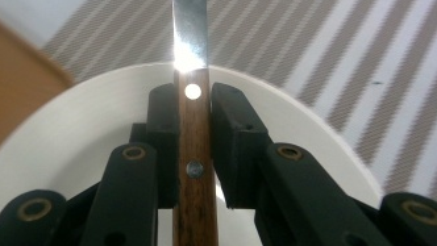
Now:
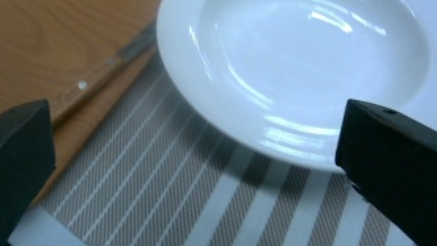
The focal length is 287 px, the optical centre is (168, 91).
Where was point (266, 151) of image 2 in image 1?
out of view
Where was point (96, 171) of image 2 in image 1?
out of view
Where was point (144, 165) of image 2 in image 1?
out of view
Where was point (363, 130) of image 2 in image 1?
on the gripper
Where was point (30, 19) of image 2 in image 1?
out of view
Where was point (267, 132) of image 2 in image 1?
out of view
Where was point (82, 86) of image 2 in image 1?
out of view
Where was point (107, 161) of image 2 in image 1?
out of view
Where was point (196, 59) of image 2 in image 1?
out of view
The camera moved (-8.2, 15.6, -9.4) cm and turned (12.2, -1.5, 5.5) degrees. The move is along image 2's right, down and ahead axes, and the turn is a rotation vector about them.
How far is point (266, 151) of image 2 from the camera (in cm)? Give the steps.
Match in image 1: out of view, so can't triangulate
Depth ≈ 15.1 cm
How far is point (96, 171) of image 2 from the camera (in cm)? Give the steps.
Match in image 1: out of view, so can't triangulate
Depth ≈ 18.6 cm
